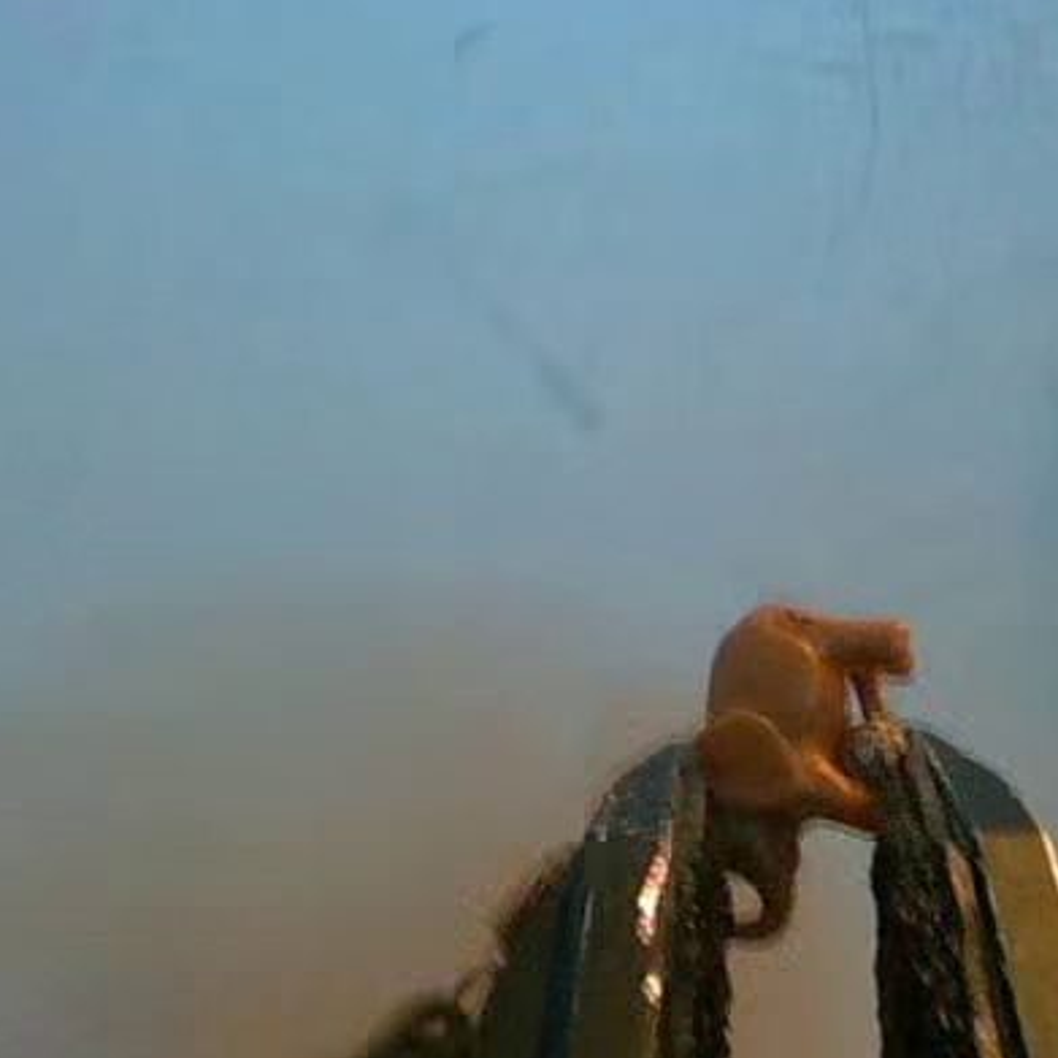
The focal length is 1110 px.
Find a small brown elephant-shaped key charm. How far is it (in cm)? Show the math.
Location: (794, 669)
Endpoints: (756, 937), (823, 614)
Apparent size = √((823 − 756)² + (937 − 614)²) = 330 px
Real size ≈ 3.4 cm
Depth = focal length × real size / apparent size = 1110 × 3.4 / 330 = 11.4 cm
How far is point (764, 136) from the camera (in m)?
0.166
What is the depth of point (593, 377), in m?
0.161
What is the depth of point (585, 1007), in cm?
7.4
